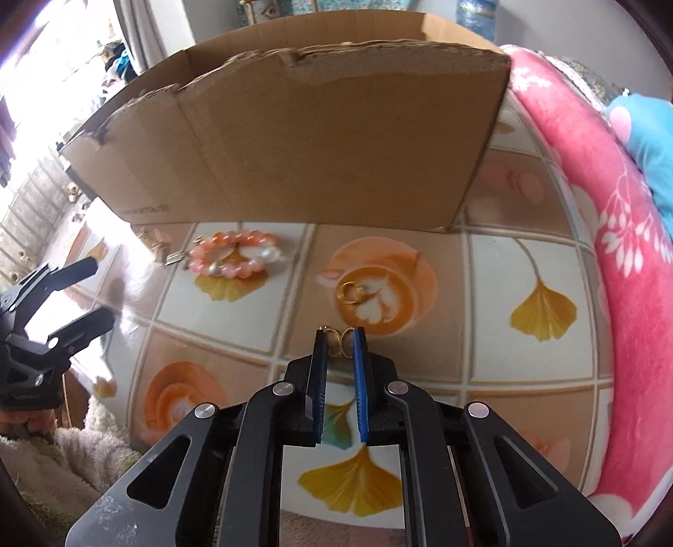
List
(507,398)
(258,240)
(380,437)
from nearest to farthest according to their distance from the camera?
(380,437) < (507,398) < (258,240)

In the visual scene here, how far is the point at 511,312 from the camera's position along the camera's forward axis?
12.3 centimetres

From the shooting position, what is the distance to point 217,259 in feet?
0.512

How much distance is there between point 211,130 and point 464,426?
15.6 cm

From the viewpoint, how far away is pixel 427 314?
130mm

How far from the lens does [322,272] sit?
0.146m

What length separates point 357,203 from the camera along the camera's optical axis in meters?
0.141

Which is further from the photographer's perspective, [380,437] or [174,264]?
[174,264]

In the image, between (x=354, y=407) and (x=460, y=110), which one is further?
(x=354, y=407)

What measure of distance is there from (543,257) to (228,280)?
0.668 feet

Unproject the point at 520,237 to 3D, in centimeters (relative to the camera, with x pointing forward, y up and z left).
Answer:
(14.2, 2.7, -11.8)

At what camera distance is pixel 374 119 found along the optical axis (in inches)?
3.58

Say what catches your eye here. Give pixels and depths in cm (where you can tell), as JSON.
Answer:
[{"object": "gold ring", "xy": [351, 293]}, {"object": "gold butterfly charm", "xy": [340, 339], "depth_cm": 12.7}]

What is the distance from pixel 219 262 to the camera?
0.153 metres

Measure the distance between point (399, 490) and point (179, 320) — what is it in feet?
0.520

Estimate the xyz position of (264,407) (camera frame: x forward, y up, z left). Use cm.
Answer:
(6.9, -3.9, 2.4)

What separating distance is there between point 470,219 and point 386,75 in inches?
4.41

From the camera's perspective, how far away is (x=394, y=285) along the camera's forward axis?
139 mm
